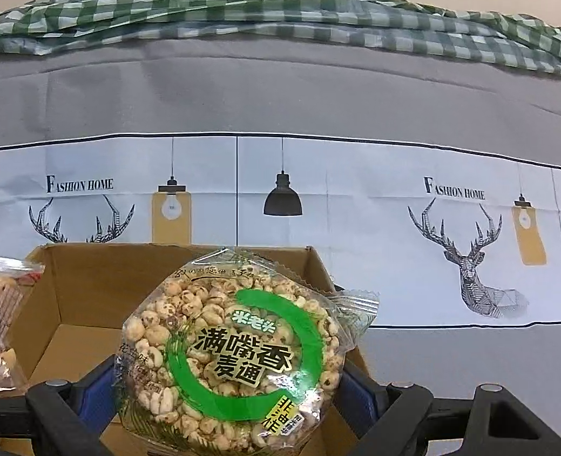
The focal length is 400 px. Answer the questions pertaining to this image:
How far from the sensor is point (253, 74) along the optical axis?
604 millimetres

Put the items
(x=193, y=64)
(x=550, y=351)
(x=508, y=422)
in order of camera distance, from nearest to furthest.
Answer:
(x=508, y=422)
(x=550, y=351)
(x=193, y=64)

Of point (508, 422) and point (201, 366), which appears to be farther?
point (201, 366)

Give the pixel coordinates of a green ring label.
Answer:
[234, 360]

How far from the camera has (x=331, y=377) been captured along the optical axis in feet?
0.387

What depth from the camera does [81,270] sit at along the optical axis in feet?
1.223

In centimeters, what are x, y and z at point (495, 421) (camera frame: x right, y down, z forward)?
(5.3, 4.4, 7.8)

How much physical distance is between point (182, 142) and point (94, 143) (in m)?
0.143

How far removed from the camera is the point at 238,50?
0.598 metres

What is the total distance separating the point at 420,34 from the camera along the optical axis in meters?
0.643

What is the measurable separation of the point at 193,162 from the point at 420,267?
0.382m

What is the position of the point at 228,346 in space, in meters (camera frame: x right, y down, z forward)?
(-0.016, 0.036, 0.118)

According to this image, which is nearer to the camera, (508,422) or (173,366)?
(508,422)

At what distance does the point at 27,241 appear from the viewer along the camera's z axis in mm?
563

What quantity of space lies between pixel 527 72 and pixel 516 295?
18.33 inches

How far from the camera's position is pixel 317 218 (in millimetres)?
613

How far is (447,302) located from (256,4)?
1.803 feet

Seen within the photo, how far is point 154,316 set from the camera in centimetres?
12.7
